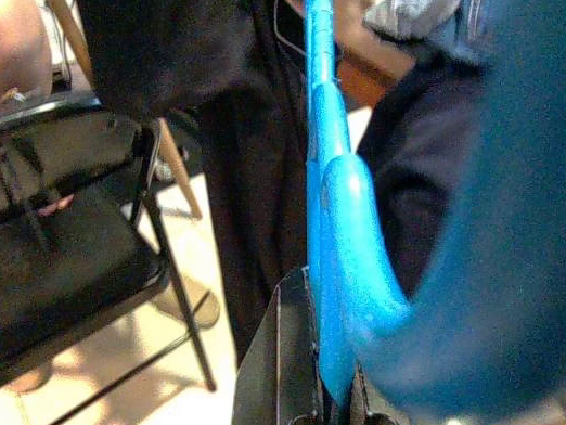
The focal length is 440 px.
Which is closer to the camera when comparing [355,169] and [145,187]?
[355,169]

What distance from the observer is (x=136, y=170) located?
589mm

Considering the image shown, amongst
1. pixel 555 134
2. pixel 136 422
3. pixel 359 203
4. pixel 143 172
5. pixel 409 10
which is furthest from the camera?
pixel 136 422

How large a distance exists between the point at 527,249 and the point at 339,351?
0.121 ft

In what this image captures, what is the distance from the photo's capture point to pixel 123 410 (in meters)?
0.929

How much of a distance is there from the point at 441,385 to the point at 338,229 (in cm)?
2.3

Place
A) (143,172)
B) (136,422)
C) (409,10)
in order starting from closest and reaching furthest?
(409,10) → (143,172) → (136,422)

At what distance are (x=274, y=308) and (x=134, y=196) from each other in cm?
64.8

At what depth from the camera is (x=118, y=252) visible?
2.438ft

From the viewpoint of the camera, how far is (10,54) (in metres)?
0.506

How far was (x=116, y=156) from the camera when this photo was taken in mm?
522

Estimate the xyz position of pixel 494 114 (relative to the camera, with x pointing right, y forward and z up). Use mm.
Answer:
(19, 39, 9)

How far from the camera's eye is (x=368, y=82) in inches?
21.71

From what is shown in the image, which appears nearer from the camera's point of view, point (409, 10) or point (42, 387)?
point (409, 10)

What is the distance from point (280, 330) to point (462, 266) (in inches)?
1.57

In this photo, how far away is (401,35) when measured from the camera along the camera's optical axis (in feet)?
1.263

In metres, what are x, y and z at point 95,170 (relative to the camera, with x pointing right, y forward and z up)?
(-0.223, 0.523, 0.050)

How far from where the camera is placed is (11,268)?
720 mm

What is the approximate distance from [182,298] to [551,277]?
2.580ft

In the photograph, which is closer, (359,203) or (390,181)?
(359,203)

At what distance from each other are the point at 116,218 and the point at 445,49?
627 millimetres

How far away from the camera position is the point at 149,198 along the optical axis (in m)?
0.679

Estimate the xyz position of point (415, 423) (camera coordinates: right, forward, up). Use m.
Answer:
(0.019, 0.062, -0.030)
